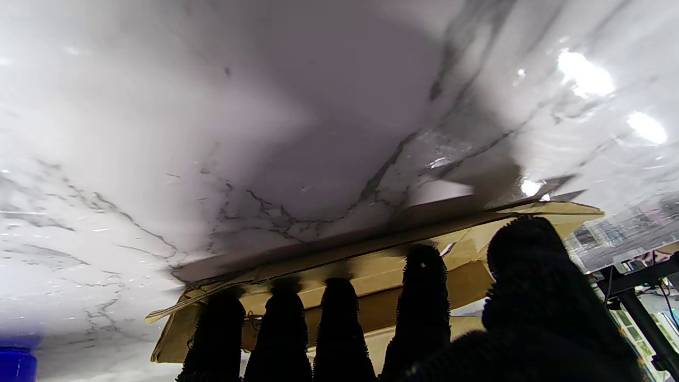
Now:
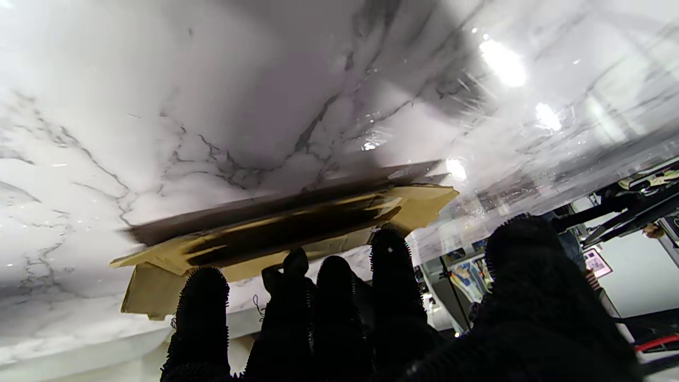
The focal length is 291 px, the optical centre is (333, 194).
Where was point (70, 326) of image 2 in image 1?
[139, 362]
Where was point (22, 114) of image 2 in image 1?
[50, 183]
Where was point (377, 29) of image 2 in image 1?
[479, 40]
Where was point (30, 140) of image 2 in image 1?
[65, 208]
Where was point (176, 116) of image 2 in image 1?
[219, 173]
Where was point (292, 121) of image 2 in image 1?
[358, 167]
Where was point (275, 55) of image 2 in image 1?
[337, 90]
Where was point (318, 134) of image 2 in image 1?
[389, 179]
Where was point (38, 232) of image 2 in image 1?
[93, 290]
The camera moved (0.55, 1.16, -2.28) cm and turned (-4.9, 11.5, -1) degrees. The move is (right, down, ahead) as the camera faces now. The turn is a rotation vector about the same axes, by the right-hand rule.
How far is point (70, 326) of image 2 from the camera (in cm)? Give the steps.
Same point in image 1: (139, 362)
Lens distortion: small
Without the rotation = (139, 362) rotated by (4.9, -11.5, 1) degrees = (50, 352)
Shift in y = 352 - 326 = 26 px
Pixels from centre = 352 - 194 = 158 px
Depth = (focal length * move down - pixels from centre * move ahead) / shift = (291 * 1.16 - 158 * (-2.28)) / 26 = (337.56 - (-360.24)) / 26 = 697.8 / 26 = 26.8 cm
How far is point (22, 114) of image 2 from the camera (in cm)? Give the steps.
Same point in image 1: (50, 183)
Lens distortion: too large to triangulate
Depth by eye ~ 7.1 cm
